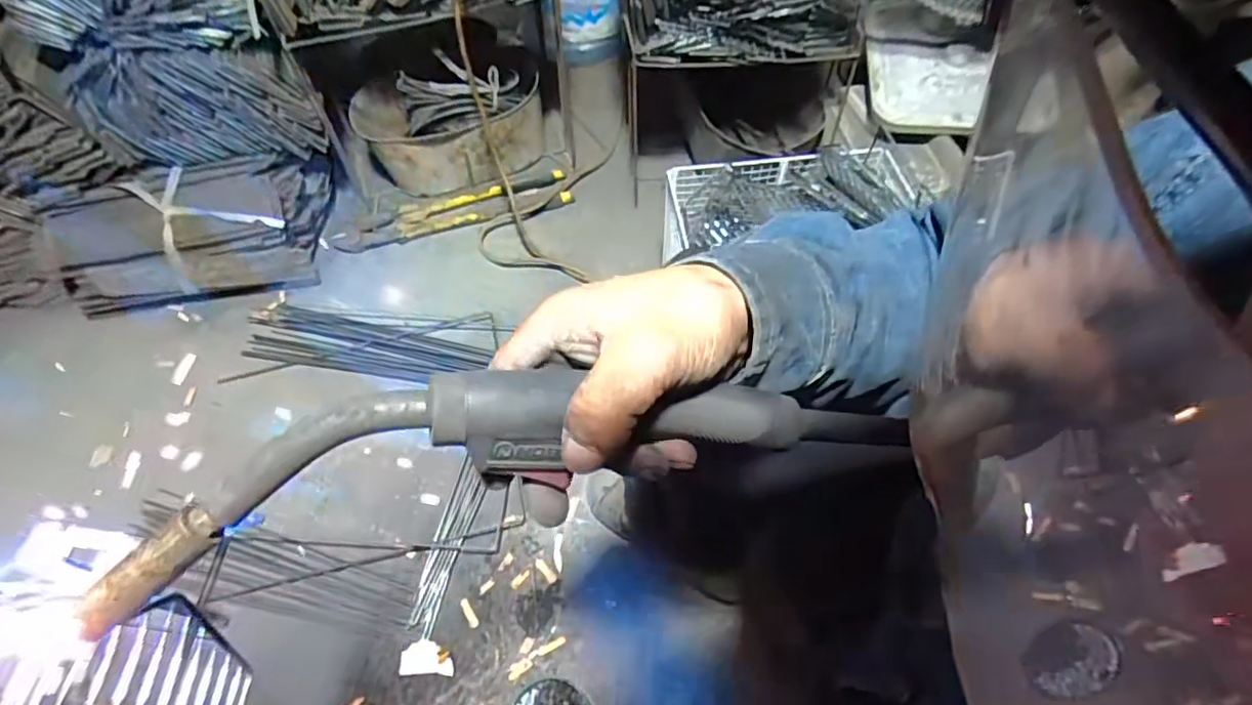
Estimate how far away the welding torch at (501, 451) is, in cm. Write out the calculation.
Edge pixels: (80, 618), (901, 420)
Actual size ≈ 33.3 cm
Apparent size = √((901 - 80)² + (618 - 420)²) = 845 px
Focal length ≈ 610 px
Distance from the camera = focal length × actual size / apparent size = 610 × 33.3 / 845 = 24.0 cm
